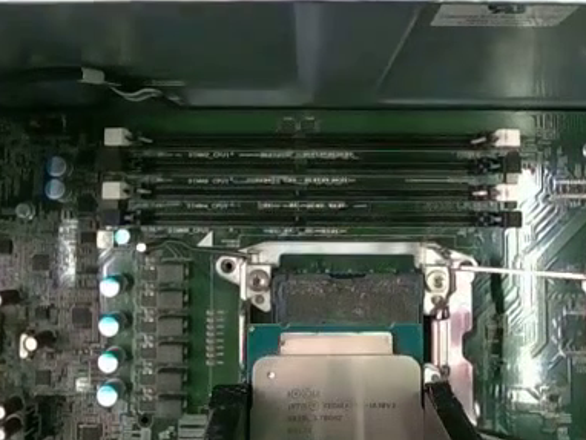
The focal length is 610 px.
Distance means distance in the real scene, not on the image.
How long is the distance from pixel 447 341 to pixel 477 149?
75 millimetres

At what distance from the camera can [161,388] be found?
238 mm

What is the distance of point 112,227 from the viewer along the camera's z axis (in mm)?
243

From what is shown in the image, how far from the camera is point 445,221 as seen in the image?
0.787 feet

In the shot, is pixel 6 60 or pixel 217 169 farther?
pixel 217 169

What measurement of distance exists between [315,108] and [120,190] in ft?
0.27

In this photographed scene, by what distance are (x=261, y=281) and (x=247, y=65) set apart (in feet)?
0.29

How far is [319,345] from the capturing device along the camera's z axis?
6.23 inches

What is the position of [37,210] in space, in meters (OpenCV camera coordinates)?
(-0.102, -0.004, 0.244)

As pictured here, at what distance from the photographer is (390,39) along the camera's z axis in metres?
0.15

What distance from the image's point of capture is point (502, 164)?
0.23 metres

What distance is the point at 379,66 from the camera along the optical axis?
0.18 meters

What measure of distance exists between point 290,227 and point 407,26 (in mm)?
115

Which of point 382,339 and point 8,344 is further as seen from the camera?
point 8,344

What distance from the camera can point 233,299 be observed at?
243 mm

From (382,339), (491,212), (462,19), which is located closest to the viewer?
(462,19)

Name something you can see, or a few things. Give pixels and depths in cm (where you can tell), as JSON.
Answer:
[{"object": "thin wire locking lever", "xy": [559, 275]}, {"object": "cpu cover", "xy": [546, 356], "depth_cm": 24.2}]

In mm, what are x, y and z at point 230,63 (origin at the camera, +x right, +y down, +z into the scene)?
(-19, -47, 181)
